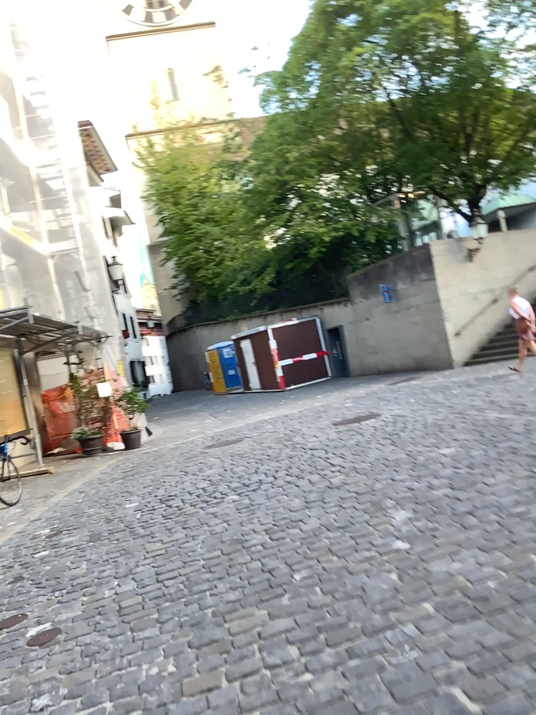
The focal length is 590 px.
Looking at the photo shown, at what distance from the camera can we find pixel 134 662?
2797 mm

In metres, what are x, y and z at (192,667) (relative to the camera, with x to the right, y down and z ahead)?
(-0.33, 1.41, 2.63)

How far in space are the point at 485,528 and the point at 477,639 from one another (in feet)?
4.00

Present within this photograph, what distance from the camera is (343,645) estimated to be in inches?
99.0

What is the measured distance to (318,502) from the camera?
474 cm

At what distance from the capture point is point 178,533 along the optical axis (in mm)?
4688

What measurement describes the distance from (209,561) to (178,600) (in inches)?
21.1

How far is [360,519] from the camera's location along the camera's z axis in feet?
13.5

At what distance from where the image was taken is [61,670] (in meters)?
2.87

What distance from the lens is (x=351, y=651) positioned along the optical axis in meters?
2.45

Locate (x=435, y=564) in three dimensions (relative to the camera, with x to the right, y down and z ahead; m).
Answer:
(0.89, 1.13, 3.12)

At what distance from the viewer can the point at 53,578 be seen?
168 inches

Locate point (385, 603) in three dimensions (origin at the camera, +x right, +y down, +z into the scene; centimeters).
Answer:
(56, 120, 280)

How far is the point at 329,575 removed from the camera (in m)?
3.27
